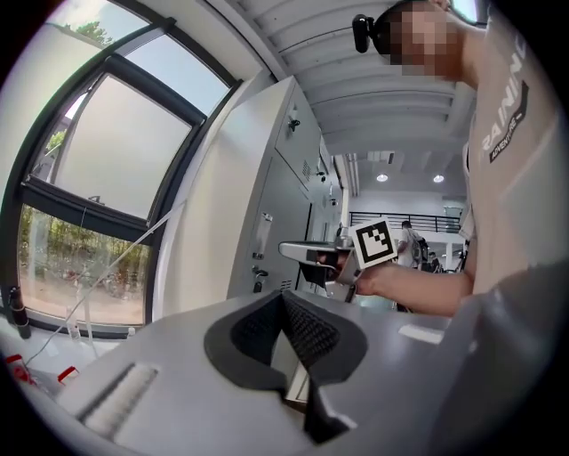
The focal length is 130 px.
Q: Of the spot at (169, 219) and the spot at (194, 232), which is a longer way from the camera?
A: the spot at (169, 219)
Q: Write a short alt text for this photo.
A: Fisheye view from a gripper of a person holding a device with a square marker beside lockers and a large window.
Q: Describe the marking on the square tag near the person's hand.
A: It has a black-and-white blocky pattern, like a fiducial marker.
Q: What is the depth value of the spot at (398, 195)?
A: 219.6 inches
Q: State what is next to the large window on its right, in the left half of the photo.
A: A row of pale lockers or cabinets
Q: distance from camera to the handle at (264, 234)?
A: 12.3 inches
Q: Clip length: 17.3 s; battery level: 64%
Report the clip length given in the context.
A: The clip length is 17.3 s.
